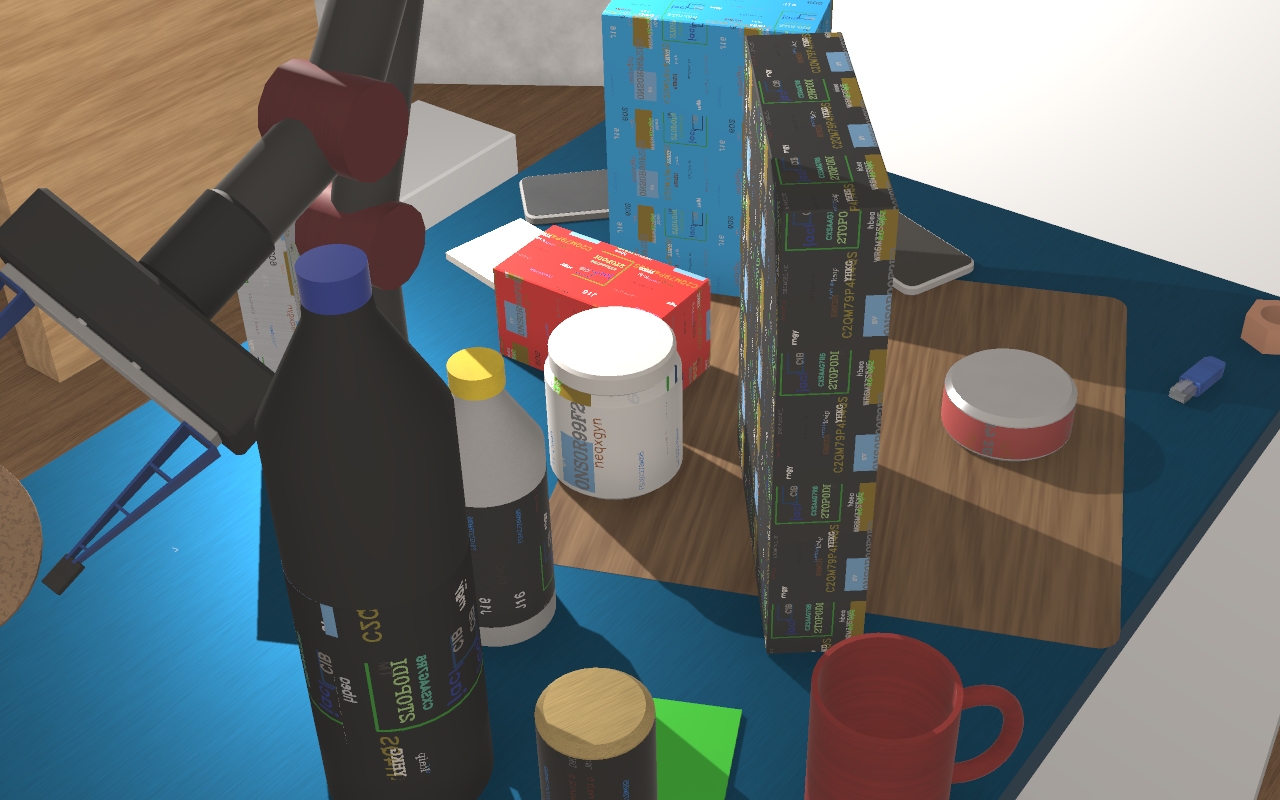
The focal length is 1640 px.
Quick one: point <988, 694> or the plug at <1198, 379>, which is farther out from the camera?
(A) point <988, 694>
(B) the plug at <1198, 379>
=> B
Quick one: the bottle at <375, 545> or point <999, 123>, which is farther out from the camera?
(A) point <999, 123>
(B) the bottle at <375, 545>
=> A
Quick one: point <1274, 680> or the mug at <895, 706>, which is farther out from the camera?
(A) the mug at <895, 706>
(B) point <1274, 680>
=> B
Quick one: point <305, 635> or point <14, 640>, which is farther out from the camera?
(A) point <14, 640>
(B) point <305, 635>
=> A
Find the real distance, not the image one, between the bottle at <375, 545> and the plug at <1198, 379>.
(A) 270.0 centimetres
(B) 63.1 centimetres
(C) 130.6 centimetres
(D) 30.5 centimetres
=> B
